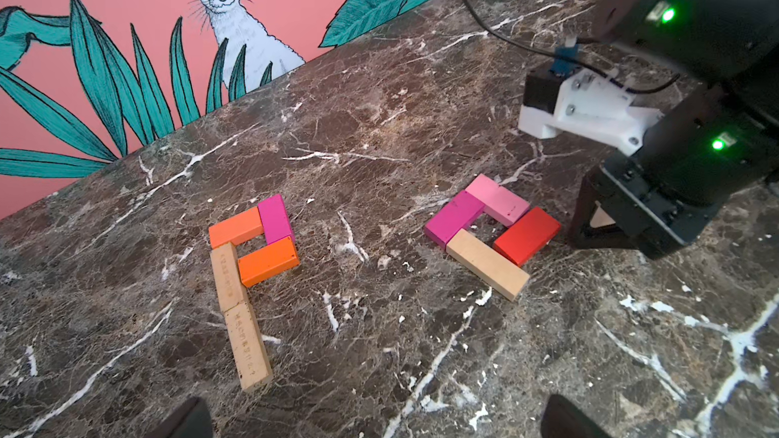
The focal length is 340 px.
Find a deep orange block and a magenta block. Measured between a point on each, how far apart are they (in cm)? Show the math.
Deep orange block: pixel (275, 258), depth ≈ 35.7 cm
Magenta block: pixel (460, 212), depth ≈ 35.2 cm
Difference in the image plane ≈ 19.8 cm
Depth difference = 35.7 − 35.2 = 0.5 cm
Distance = √(difference in the image plane² + depth difference²) = √(19.8² + 0.5²) = 19.8 cm
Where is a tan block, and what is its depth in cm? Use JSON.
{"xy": [477, 256], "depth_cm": 32.3}
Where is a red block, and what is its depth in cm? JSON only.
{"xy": [534, 231], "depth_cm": 32.7}
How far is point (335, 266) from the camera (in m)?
0.357
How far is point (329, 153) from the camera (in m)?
0.448
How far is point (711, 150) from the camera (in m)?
0.184
